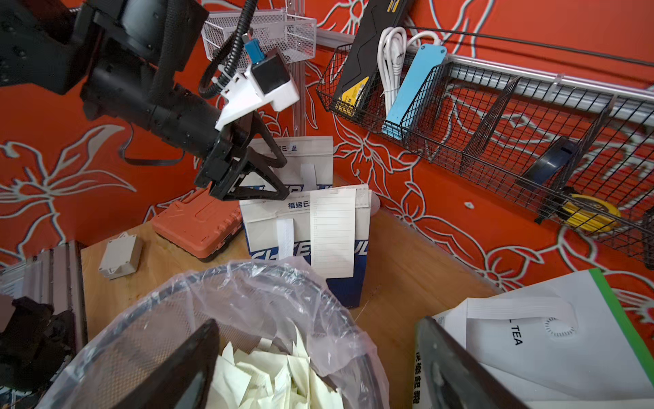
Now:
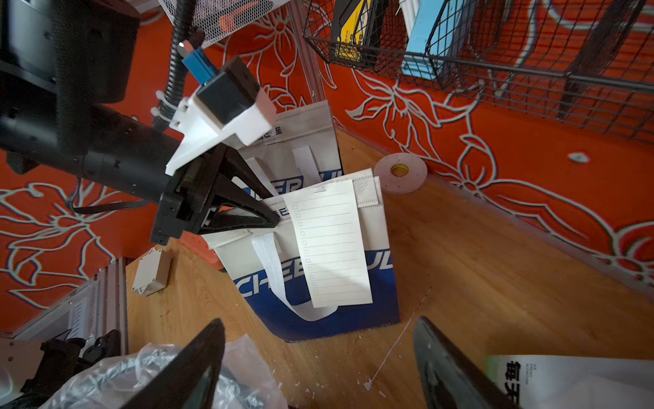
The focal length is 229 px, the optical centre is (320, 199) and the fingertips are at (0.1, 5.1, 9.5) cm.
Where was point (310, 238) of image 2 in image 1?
[320, 225]
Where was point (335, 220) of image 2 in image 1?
[339, 214]
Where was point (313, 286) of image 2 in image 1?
[314, 261]
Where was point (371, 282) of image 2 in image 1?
[354, 262]
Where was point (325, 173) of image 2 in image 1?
[321, 185]
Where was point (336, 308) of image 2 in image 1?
[324, 281]
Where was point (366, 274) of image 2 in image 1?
[352, 255]
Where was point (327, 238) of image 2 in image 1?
[332, 226]
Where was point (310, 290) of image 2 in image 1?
[311, 264]
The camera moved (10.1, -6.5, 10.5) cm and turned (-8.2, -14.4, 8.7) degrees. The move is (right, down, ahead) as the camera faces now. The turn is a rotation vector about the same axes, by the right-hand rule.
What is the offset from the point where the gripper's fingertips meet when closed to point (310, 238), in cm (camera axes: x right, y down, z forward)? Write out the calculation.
Same point in image 1: (320, 225)
Lens distortion: small
Without the rotation = (320, 225) rotated by (8.2, 14.4, -8.7) degrees = (380, 188)
Disparity in x = 380 − 310 = 70 px
Pixels from centre = 380 − 320 = 60 px
Depth = (focal length × move right − pixels from centre × move ahead) / disparity = (229 × 10.1 − 60 × 10.5) / 70 = (2312.9 − 630) / 70 = 1682.9 / 70 = 24.0 cm
Right of the camera ≈ -1.0 cm
Down from the camera ≈ 3.8 cm
Offset = (right, down, depth) − fingertips = (-1.0, 3.8, 24.0) − (0.1, 5.1, 9.5) = (-1.1, -1.3, 14.5) cm
Is that point where the fingertips would close? no
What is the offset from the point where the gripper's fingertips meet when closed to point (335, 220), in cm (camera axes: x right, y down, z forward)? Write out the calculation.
Same point in image 1: (339, 214)
Lens distortion: small
Without the rotation = (339, 214) rotated by (8.2, 14.4, -8.7) degrees = (399, 173)
Disparity in x = 399 − 335 = 64 px
Pixels from centre = 399 − 320 = 79 px
Depth = (focal length × move right − pixels from centre × move ahead) / disparity = (229 × 10.1 − 79 × 10.5) / 64 = (2312.9 − 829.5) / 64 = 1483.4 / 64 = 23.2 cm
Right of the camera = (x − centre x) × depth / focal length = (335 − 320) × 23.2 / 229 = 1.5 cm
Down from the camera = (y − centre y) × depth / focal length = (220 − 199) × 23.2 / 229 = 2.1 cm
Offset = (right, down, depth) − fingertips = (1.5, 2.1, 23.2) − (0.1, 5.1, 9.5) = (1.4, -3.0, 13.7) cm
Is that point where the fingertips would close? no
